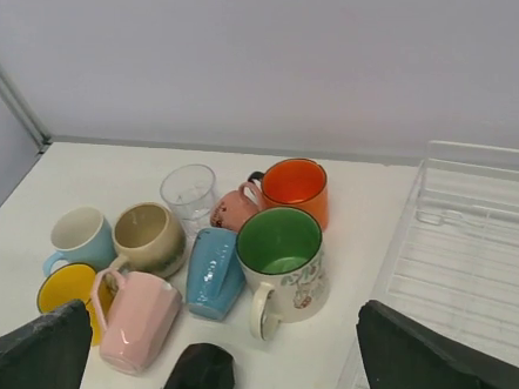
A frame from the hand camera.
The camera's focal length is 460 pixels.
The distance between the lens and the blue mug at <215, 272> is 57.2 cm.
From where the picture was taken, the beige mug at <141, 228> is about 67.0 cm away.
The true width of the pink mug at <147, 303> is 9.9 cm.
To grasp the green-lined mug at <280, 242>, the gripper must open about 9.0 cm.
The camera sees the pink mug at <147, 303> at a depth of 56.7 cm.
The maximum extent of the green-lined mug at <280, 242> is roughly 14.3 cm.
